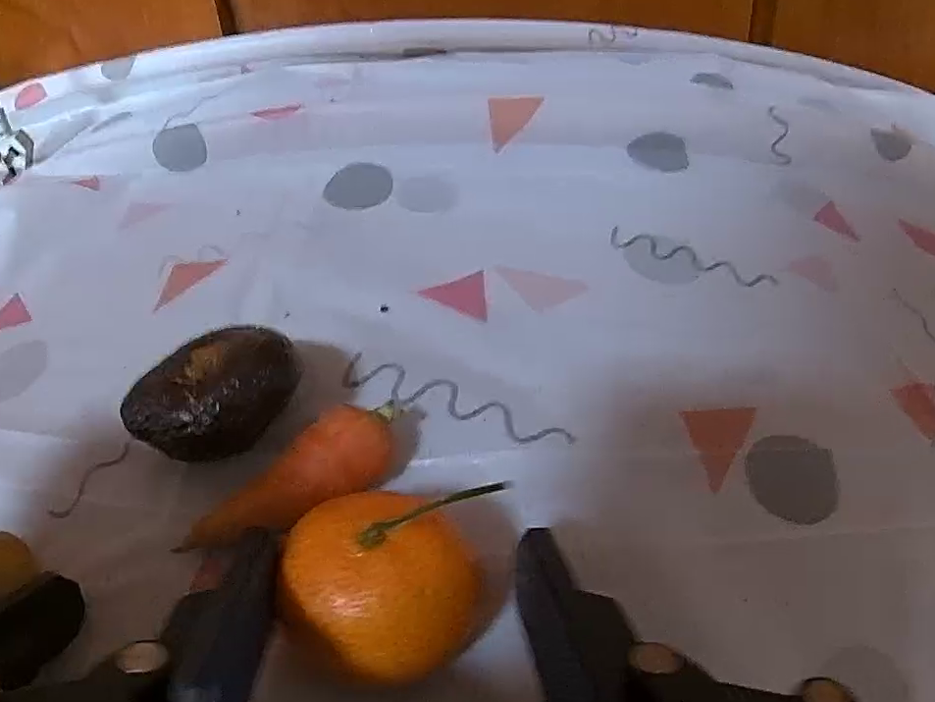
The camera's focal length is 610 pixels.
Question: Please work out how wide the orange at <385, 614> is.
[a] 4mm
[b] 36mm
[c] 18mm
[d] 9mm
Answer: [b]

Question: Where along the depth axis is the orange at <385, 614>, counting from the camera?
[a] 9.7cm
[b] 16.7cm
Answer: [a]

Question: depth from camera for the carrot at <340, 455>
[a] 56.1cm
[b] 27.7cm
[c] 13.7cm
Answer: [c]

